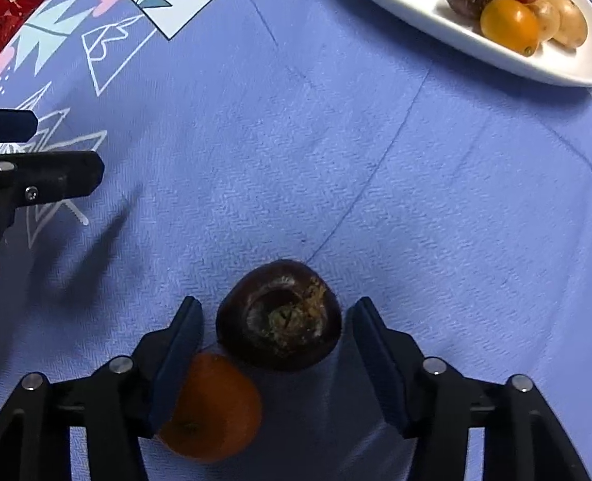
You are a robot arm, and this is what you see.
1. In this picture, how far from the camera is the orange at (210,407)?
9.7cm
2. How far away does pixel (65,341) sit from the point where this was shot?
13.4cm
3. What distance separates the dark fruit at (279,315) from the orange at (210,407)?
4.2cm
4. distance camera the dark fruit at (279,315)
11.2cm
